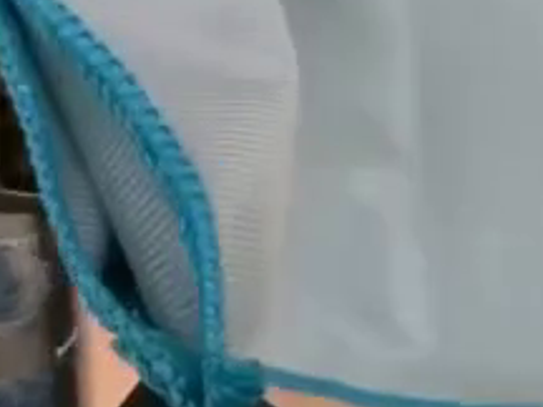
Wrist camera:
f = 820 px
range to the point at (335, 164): 27.1 centimetres
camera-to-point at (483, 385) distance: 24.6 centimetres
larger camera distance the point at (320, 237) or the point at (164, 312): The point at (320, 237)
